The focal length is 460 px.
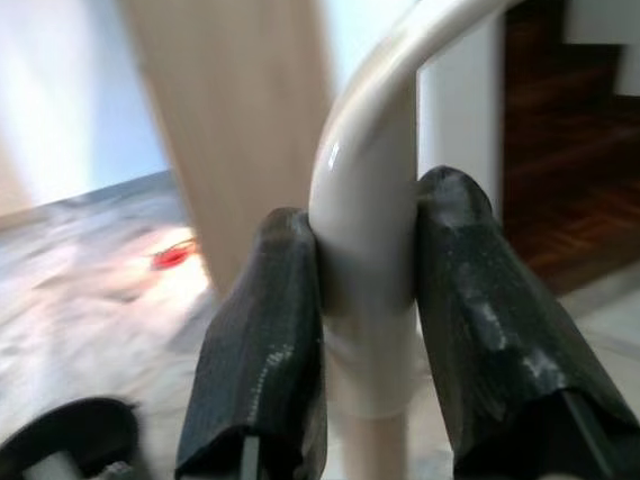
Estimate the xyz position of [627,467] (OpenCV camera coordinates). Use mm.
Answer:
(52, 39, 79)

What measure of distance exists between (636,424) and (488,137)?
854 mm

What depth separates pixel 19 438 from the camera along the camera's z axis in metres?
0.84

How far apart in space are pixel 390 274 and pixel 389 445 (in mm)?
52

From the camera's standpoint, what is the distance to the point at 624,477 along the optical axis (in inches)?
3.19

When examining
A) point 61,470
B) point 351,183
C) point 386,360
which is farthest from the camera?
point 61,470

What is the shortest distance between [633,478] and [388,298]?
2.10 inches

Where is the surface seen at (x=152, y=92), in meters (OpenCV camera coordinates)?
(-0.371, -0.327, 0.995)

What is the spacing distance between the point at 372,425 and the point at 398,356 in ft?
0.07

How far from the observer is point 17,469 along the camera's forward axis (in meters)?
0.84

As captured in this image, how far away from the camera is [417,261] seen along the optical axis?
0.284ft

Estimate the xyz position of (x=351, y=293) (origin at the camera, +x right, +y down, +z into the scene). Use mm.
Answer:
(6, 10, 87)

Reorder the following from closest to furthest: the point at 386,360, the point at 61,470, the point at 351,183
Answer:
the point at 351,183
the point at 386,360
the point at 61,470

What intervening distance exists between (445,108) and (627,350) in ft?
2.25

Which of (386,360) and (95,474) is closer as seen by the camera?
(386,360)

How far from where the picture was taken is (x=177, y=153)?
107.0 cm

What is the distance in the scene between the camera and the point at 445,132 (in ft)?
2.74

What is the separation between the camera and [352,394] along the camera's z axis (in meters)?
0.10

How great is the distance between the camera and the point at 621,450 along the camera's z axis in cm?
8.1

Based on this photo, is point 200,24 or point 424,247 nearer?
point 424,247

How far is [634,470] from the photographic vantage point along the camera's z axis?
8.0 cm

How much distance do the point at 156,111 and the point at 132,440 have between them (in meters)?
0.68

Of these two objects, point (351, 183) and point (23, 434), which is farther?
point (23, 434)
